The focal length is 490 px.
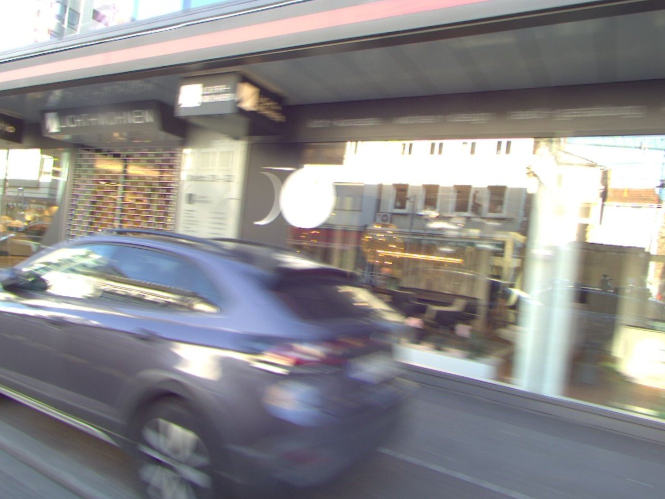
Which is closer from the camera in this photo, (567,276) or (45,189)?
(567,276)

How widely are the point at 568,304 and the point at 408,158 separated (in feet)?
10.6

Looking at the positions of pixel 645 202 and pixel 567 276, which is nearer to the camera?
pixel 567 276

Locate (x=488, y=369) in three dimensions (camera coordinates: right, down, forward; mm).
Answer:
(1932, 1431, 6097)

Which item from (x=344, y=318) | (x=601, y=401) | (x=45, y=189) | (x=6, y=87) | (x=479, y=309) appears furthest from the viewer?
(x=45, y=189)

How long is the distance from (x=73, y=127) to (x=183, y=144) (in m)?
2.36

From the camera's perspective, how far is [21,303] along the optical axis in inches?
136

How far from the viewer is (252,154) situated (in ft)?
24.9

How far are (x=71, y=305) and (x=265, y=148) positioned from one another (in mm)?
4807

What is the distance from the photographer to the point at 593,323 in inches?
440

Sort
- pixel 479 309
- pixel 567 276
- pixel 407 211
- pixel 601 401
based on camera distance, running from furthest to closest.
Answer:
pixel 407 211 → pixel 479 309 → pixel 601 401 → pixel 567 276

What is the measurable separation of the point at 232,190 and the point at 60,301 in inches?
186

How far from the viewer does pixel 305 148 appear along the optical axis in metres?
7.16

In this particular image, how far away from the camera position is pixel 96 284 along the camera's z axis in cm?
316

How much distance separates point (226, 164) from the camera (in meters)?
7.91

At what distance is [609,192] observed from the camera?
868cm

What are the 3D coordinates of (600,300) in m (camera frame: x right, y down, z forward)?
(6.02, 1.11, 11.16)

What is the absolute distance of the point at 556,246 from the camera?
5447mm

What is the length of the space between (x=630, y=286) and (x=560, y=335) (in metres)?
5.60

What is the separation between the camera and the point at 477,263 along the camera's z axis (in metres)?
11.9

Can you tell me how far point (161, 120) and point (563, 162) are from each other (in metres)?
5.94

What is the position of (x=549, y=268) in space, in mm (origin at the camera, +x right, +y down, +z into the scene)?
(2372, 206, 5414)

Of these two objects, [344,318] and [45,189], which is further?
[45,189]
